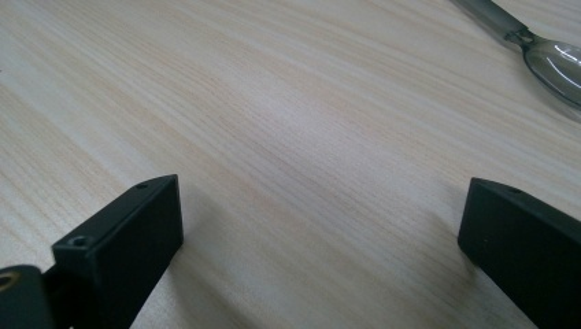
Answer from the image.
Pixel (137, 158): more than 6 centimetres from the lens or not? yes
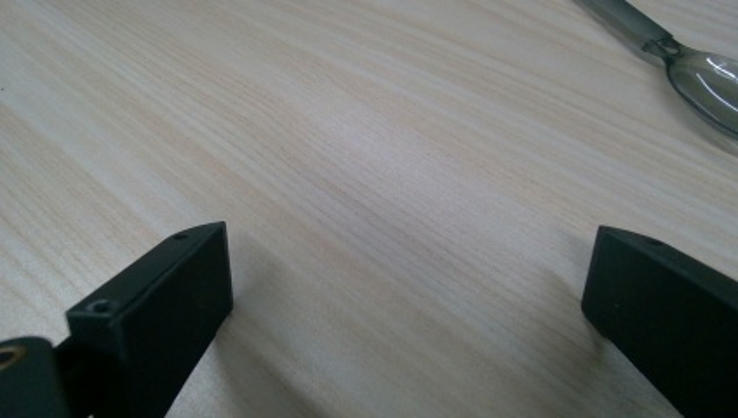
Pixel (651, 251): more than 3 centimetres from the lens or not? yes
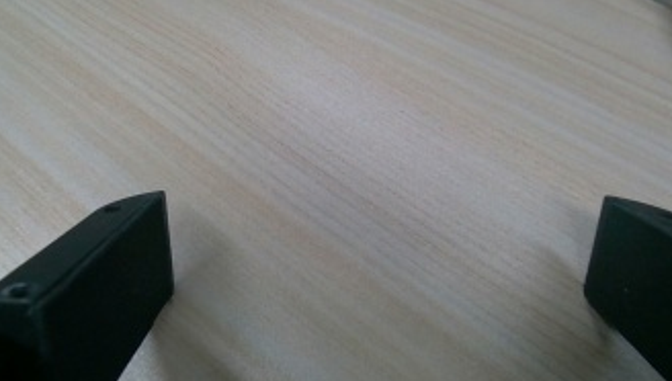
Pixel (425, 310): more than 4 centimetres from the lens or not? yes
